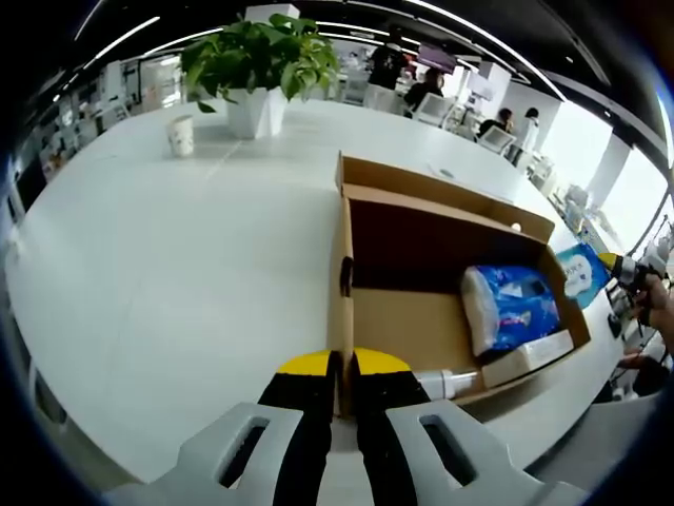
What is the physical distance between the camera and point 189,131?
33.7 cm

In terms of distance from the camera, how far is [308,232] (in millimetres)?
271

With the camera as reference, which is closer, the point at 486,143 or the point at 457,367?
the point at 457,367

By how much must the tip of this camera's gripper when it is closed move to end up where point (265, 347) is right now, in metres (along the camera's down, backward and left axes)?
(0.033, -0.047, 0.065)

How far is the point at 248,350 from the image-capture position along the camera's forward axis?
16.5cm

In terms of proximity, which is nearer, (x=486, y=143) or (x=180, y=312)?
(x=180, y=312)

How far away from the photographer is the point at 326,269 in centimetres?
23.9

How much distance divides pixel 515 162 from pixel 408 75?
2.262 m

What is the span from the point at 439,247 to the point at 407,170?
0.531ft

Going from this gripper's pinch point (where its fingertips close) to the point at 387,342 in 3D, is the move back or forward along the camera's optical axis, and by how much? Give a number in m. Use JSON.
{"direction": "forward", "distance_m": 0.058}

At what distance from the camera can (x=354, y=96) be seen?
98.25 inches

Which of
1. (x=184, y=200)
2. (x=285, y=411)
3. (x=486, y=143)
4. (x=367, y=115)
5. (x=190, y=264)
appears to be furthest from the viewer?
(x=486, y=143)

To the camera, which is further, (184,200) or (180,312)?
(184,200)

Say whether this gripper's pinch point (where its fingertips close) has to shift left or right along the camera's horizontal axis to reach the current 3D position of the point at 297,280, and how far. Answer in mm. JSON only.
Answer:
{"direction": "left", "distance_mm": 45}

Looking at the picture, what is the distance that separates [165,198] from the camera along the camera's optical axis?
0.269 m

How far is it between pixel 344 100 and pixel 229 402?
10.796 ft

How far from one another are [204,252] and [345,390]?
0.219 metres

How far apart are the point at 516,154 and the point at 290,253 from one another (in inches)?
157.75

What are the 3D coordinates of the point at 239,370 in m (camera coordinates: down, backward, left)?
(0.100, -0.152, 0.087)

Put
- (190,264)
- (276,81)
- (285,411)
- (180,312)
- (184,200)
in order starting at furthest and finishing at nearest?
(276,81) > (184,200) > (190,264) > (180,312) > (285,411)

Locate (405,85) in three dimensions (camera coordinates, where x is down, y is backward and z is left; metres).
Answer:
(-2.199, -2.291, -0.824)

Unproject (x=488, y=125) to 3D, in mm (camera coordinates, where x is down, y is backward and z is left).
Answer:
(-1631, -2120, -1882)

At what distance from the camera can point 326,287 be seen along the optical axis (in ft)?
0.735

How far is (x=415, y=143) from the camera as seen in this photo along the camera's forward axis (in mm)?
607

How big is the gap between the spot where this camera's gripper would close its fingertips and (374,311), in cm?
8.3

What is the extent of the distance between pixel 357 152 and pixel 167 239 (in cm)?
41.1

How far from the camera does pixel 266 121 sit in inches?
16.60
